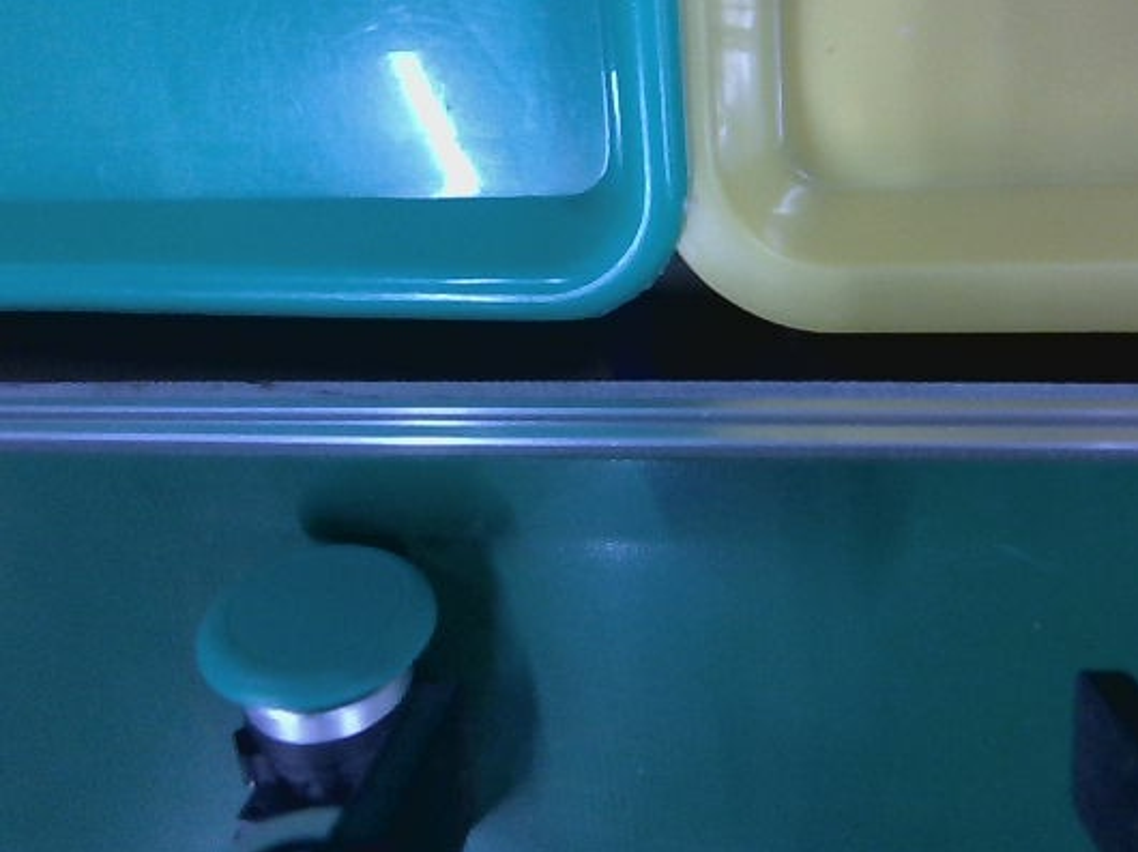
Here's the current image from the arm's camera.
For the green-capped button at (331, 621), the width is 42 millimeters.
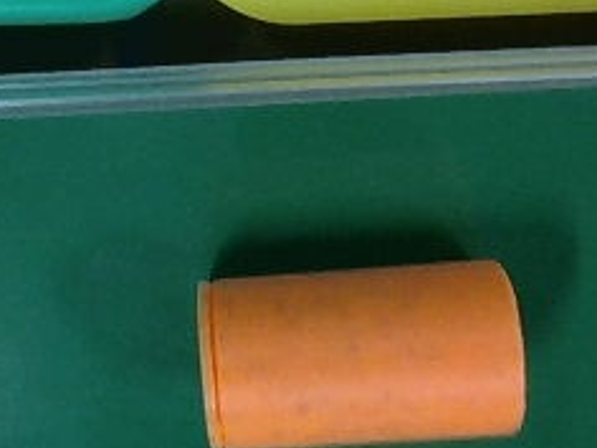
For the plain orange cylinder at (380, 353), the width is 45 millimeters.
